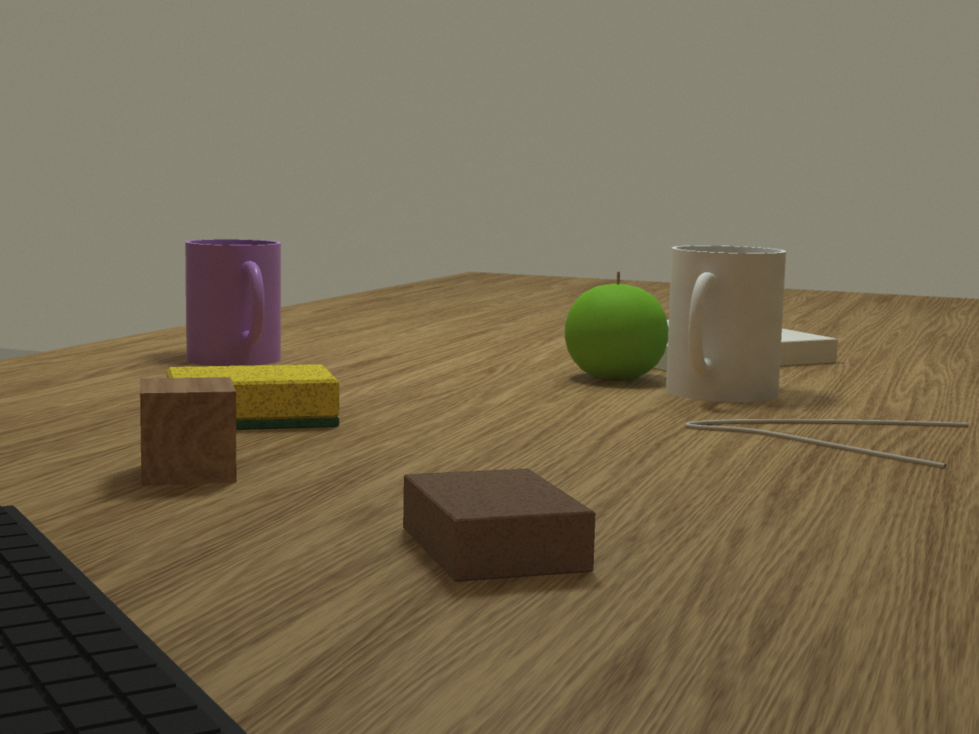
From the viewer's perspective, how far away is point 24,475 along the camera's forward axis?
0.76 metres

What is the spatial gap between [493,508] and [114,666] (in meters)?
0.21

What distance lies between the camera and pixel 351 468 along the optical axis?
2.609 feet

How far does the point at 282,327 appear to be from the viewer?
4.662 feet

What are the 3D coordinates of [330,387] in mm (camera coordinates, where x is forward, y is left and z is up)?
(908, 102, -13)

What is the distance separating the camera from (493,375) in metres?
1.14

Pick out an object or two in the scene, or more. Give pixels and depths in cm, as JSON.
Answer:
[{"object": "sponge", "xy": [276, 394], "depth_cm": 89.9}, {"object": "box", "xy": [498, 524], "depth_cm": 59.0}]

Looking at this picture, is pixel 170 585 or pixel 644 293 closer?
pixel 170 585

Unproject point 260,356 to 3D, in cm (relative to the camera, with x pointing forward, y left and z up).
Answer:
(116.9, 18.9, 0.8)

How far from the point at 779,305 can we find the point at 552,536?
0.50m

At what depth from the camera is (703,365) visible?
3.342 feet

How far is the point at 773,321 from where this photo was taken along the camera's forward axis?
3.431 ft

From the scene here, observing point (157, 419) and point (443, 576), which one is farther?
point (157, 419)

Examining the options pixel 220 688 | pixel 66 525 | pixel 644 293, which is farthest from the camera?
pixel 644 293

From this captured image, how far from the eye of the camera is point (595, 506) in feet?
2.36

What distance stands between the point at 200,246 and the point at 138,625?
2.171 feet

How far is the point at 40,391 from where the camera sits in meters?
1.02

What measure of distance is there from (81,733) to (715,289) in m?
0.72
